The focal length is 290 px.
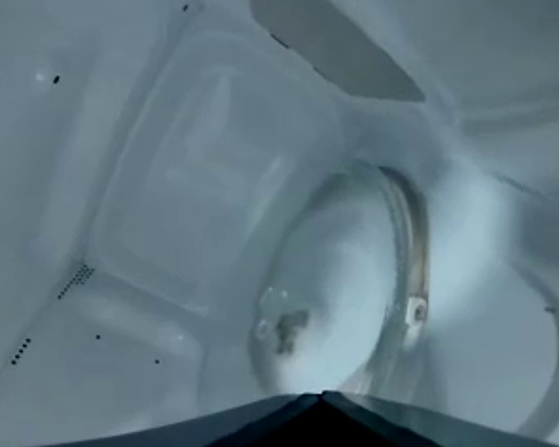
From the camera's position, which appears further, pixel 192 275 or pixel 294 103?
pixel 192 275

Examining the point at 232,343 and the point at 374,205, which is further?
the point at 232,343

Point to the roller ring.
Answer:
[410, 258]

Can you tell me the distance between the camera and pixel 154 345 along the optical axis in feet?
0.949

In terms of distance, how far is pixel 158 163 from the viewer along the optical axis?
0.266 m

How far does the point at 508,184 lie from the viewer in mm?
83

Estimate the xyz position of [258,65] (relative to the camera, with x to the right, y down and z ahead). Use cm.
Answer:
(-2.0, -13.3, 23.1)

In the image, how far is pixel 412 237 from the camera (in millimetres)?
133

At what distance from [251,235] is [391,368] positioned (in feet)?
0.703

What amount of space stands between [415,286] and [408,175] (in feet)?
0.239

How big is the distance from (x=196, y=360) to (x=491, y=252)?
0.306 m

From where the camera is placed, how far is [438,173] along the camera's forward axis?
0.425ft

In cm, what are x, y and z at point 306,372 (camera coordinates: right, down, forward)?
(1.5, 9.3, 16.3)

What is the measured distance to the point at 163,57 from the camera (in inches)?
8.46

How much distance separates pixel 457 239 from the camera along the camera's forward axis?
11.1cm

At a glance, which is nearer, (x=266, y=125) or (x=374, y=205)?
(x=374, y=205)

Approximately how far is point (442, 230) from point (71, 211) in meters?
0.280

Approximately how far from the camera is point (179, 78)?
23.5 centimetres
